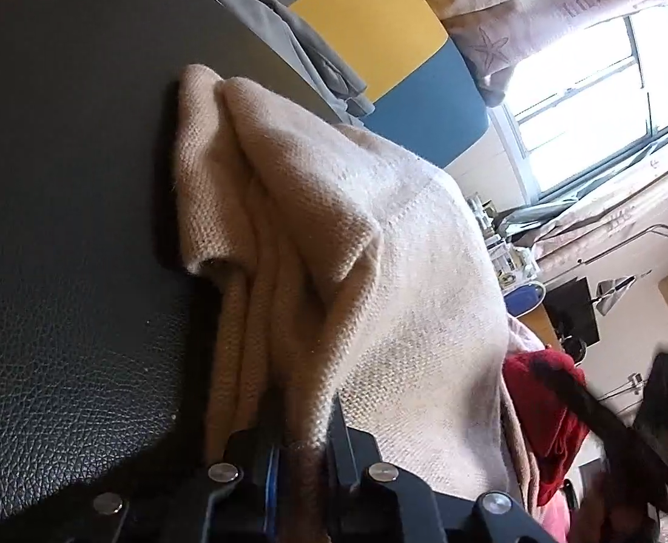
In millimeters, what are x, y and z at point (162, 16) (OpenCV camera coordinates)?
(-132, -214, 230)

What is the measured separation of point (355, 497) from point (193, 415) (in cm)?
6.7

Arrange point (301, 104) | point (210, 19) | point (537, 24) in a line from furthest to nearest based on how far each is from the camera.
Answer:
point (537, 24)
point (301, 104)
point (210, 19)

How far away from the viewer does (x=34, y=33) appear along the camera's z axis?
111 mm

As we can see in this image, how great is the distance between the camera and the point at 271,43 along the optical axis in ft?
2.19

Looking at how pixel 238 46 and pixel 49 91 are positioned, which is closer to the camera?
pixel 49 91

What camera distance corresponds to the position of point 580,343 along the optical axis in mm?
2520

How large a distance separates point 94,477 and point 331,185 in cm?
12.8

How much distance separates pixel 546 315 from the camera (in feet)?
7.62

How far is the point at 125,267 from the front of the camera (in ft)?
0.38

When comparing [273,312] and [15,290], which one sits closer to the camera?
[15,290]

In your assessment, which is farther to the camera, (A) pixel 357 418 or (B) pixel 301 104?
(B) pixel 301 104

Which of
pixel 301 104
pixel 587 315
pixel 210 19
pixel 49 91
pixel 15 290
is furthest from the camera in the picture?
pixel 587 315

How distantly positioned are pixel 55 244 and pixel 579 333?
128.78 inches

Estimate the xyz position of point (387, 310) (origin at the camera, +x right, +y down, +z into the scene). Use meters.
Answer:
(0.022, 0.016, 0.152)

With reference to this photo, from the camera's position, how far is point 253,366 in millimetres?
120

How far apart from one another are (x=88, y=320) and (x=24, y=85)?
0.11 meters

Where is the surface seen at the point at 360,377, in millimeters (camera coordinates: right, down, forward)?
(10, 41, 139)

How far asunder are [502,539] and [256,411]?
2.99 inches

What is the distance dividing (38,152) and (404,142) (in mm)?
1159

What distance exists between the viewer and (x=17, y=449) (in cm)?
5.9

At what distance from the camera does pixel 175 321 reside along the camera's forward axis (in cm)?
12.5

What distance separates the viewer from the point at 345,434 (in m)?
0.09
